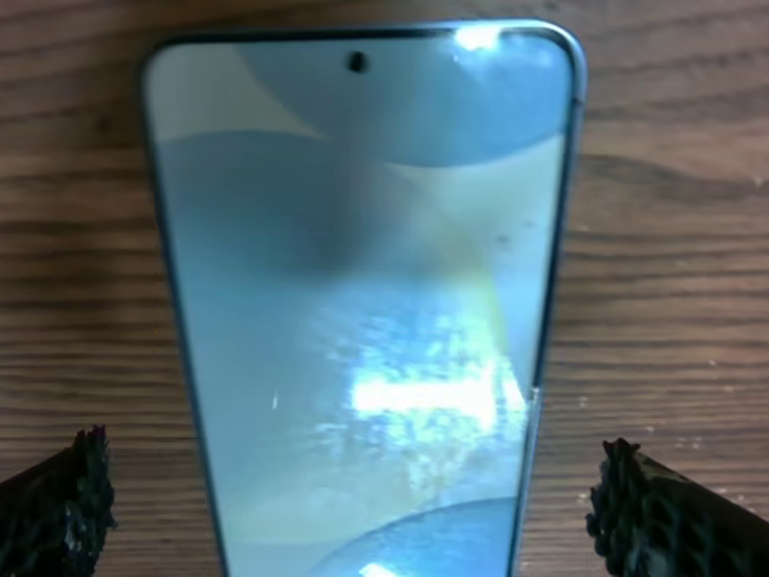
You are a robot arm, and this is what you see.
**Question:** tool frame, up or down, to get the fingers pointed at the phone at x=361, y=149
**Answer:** up

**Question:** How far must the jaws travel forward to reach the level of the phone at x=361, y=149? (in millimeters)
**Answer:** 22 millimeters

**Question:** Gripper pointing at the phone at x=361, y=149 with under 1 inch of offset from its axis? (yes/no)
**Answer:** no

